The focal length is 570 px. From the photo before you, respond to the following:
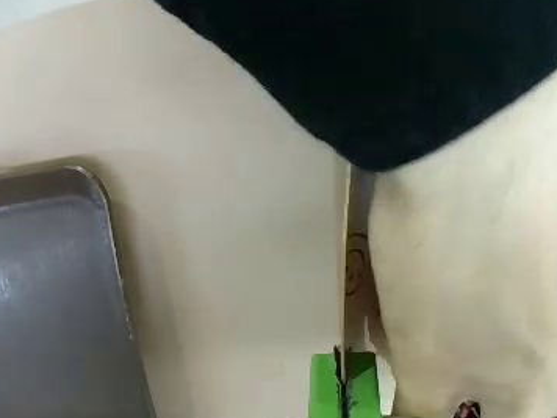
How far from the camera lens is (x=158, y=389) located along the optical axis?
36.5cm

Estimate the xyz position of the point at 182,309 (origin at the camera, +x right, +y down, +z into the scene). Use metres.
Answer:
(-0.062, 0.063, 0.356)

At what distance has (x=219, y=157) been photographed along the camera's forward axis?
1.126ft

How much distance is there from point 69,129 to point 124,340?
0.464 ft

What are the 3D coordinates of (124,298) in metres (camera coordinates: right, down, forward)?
(-0.100, 0.056, 0.352)

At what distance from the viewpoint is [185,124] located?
344 mm

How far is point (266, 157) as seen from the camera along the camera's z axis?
34.0cm

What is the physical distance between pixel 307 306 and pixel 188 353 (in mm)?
85

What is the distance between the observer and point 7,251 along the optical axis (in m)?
0.365

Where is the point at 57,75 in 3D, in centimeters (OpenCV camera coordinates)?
(-14.9, -8.7, 35.1)

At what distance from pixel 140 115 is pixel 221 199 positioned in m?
0.074

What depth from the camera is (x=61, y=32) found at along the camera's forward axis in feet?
1.142

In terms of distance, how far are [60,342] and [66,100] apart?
0.528 feet

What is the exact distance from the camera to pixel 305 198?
1.114 ft

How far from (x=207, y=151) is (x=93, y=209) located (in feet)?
0.277

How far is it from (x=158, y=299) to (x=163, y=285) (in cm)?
1.0

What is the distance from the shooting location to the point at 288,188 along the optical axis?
0.340 metres

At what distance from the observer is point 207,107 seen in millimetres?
341
